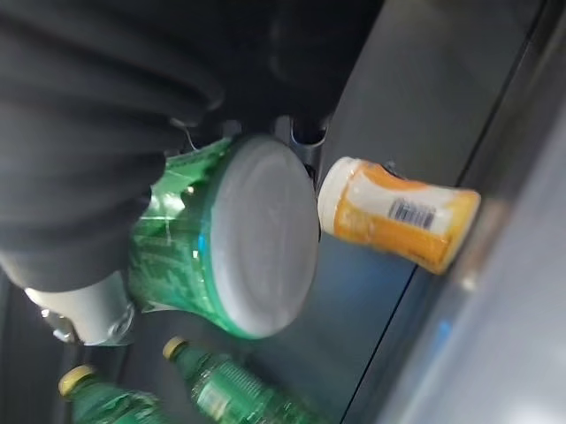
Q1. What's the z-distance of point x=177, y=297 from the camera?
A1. About 6.7 centimetres from the camera.

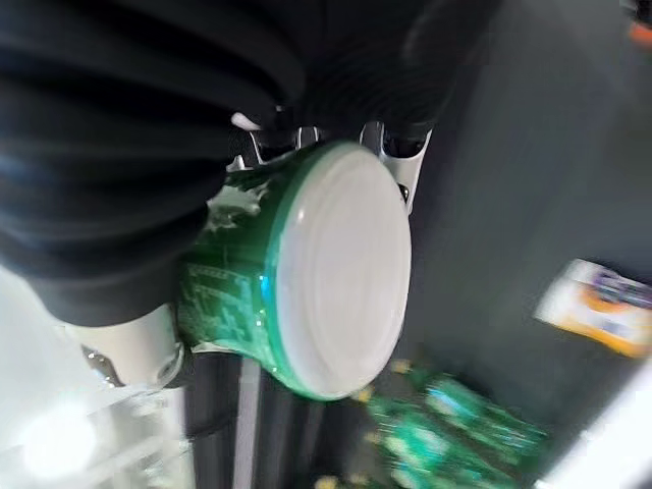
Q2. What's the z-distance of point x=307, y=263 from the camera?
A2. About 7.9 centimetres from the camera.

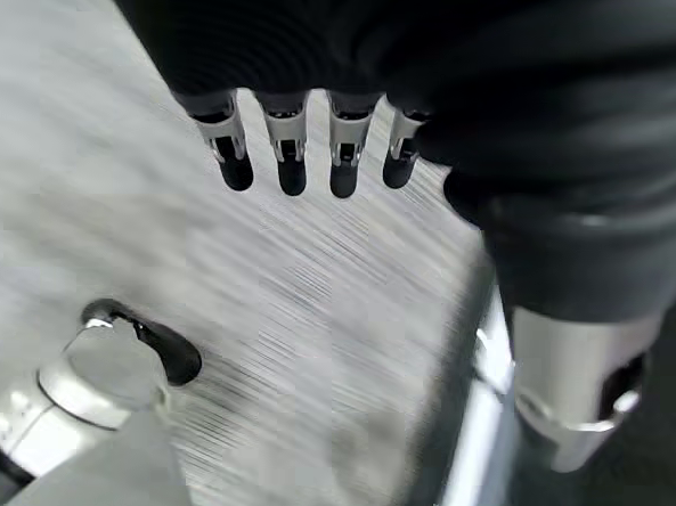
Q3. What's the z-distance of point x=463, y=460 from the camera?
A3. About 59.1 centimetres from the camera.

